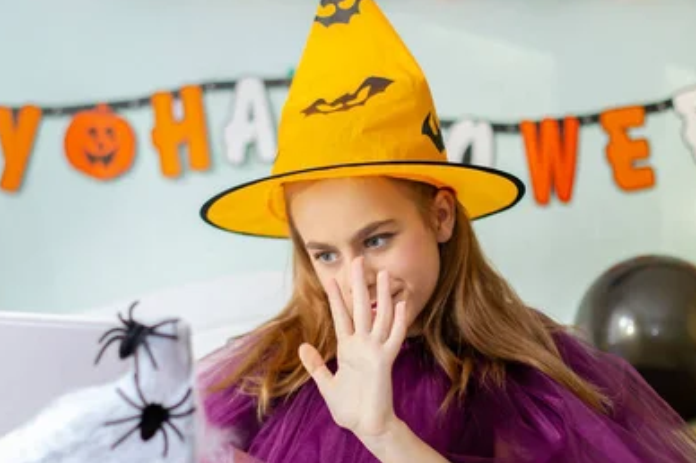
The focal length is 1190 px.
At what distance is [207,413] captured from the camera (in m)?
1.96

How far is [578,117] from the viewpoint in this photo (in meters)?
3.48

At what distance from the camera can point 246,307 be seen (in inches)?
138

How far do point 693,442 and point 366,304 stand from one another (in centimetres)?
64

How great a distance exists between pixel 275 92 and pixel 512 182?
174 centimetres

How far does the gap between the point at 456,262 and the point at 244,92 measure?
1735 mm

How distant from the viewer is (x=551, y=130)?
137 inches

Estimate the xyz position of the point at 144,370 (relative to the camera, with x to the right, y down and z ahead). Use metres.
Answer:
(-0.17, 0.12, 1.00)

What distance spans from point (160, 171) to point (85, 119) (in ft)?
0.88

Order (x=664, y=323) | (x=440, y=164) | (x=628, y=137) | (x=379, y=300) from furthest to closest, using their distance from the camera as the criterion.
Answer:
(x=628, y=137)
(x=664, y=323)
(x=440, y=164)
(x=379, y=300)

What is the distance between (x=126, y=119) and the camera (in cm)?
354

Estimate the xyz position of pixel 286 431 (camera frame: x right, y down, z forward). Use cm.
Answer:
(-10, 32, 189)

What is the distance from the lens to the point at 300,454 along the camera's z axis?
185 cm

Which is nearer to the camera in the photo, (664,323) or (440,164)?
(440,164)

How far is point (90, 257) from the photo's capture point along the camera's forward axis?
3.54 metres

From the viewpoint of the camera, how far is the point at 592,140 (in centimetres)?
347

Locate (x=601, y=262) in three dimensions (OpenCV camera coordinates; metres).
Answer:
(0.74, 0.09, 3.46)

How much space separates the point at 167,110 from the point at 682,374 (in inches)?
65.2

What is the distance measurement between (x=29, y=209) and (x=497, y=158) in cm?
139

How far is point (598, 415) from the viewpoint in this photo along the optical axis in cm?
171

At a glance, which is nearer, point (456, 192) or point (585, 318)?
point (456, 192)

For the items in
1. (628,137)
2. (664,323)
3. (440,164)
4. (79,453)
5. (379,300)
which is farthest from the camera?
(628,137)

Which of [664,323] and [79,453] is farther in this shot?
[664,323]
